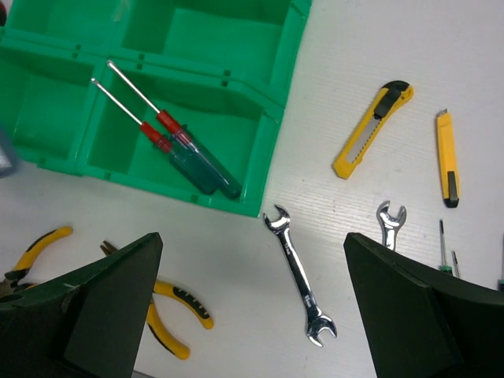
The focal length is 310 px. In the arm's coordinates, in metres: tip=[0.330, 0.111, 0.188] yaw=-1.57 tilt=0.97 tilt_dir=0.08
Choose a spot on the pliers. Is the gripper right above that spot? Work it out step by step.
Pliers: at (165, 289)
Spot straight below the gripper: (275, 234)
Error right in the image ≈ -0.122 m
Error up in the image ≈ -0.059 m
Image right, in the arm's axes = (cos(yaw), sin(yaw)) = (cos(-1.57), sin(-1.57)) = (0.001, -1.000)
Image up, in the arm's axes = (-sin(yaw), cos(yaw)) = (1.000, 0.001)
Move = error right × image right + error up × image up = -0.122 × (0.001, -1.000) + (-0.059) × (1.000, 0.001) = (-0.059, 0.122) m
Goal = tip + move = (0.330, 0.111) + (-0.059, 0.122) = (0.271, 0.233) m
Distance to move = √((-0.059)² + 0.122²) = 0.136 m
Lined up (within 0.02 m)? 0.136 ≥ 0.02, so no
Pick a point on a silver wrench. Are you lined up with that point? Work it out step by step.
Silver wrench: at (319, 322)
Spot straight below the gripper: (275, 234)
Error right in the image ≈ 0.044 m
Error up in the image ≈ -0.094 m
Image right, in the arm's axes = (cos(yaw), sin(yaw)) = (cos(-1.57), sin(-1.57)) = (0.001, -1.000)
Image up, in the arm's axes = (-sin(yaw), cos(yaw)) = (1.000, 0.001)
Move = error right × image right + error up × image up = 0.044 × (0.001, -1.000) + (-0.094) × (1.000, 0.001) = (-0.094, -0.044) m
Goal = tip + move = (0.330, 0.111) + (-0.094, -0.044) = (0.236, 0.067) m
Distance to move = √((-0.094)² + (-0.044)²) = 0.104 m
Lined up (within 0.02 m)? 0.104 ≥ 0.02, so no
